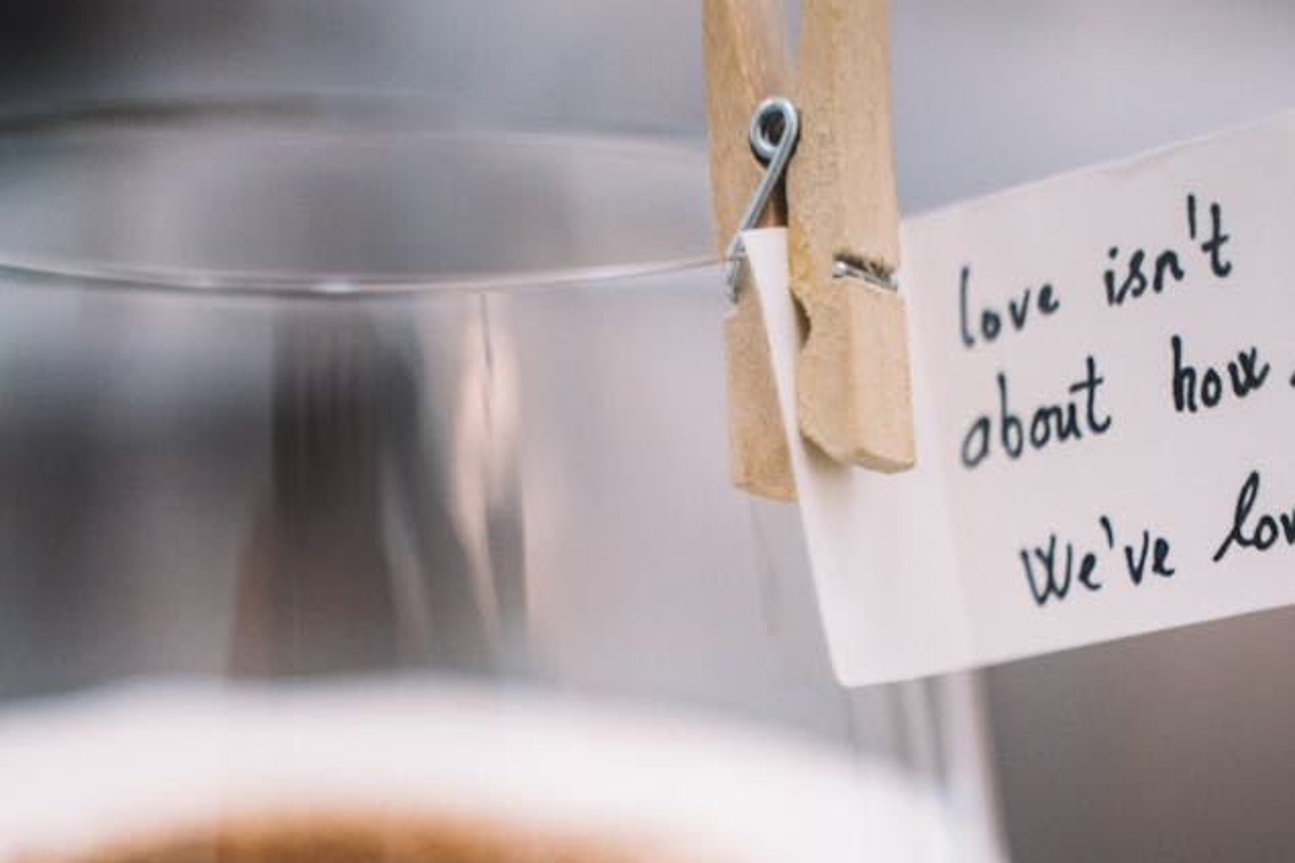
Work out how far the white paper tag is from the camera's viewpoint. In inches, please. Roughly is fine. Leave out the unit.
10

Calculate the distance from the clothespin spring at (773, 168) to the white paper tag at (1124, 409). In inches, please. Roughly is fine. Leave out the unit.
1

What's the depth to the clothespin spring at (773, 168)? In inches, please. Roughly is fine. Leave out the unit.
9

